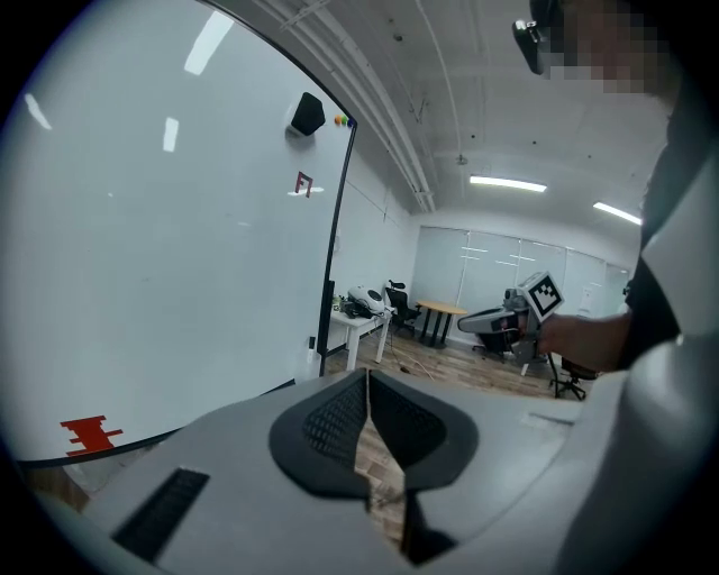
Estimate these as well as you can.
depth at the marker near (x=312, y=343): 50.9 centimetres
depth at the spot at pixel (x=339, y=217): 182.9 centimetres
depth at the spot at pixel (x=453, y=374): 200.7 centimetres
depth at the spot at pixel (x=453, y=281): 328.6 centimetres
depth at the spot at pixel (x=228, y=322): 29.2 centimetres
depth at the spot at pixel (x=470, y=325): 28.5 centimetres
